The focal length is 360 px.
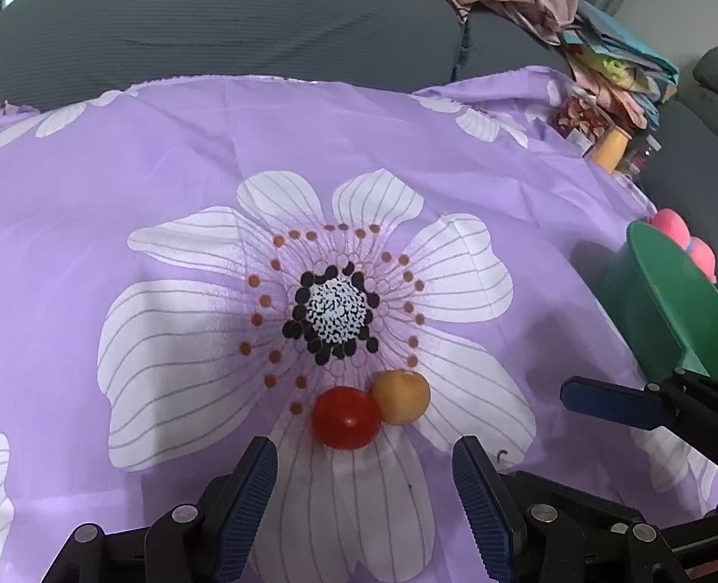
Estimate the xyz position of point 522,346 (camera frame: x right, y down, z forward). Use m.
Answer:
(0.099, 0.031, 0.201)

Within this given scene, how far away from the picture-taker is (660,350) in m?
0.176

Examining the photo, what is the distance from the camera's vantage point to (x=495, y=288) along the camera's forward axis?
213 mm

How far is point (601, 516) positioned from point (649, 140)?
862 millimetres

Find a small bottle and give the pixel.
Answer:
[610,148]

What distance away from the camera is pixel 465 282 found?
20.6cm

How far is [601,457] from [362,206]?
8.39 inches

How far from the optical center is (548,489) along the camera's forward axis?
3.66 inches

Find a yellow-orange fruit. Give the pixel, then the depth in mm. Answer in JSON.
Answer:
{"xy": [401, 396], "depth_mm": 149}

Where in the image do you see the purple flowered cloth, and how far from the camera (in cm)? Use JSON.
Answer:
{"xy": [135, 180], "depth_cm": 21.3}

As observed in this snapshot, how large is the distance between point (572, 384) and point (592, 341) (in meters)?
0.078

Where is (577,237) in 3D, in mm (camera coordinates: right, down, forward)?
(228, -65, 331)

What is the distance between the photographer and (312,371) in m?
0.163

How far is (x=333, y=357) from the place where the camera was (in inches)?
6.64

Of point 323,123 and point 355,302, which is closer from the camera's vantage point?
point 355,302

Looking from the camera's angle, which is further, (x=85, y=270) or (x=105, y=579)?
(x=85, y=270)

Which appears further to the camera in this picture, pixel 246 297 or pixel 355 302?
pixel 355 302

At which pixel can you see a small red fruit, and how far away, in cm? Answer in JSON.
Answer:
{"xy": [345, 419], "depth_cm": 13.8}

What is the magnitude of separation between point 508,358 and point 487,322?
25 millimetres

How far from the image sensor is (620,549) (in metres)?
0.051

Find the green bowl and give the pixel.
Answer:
(682, 310)

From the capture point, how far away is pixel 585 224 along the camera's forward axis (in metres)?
0.352
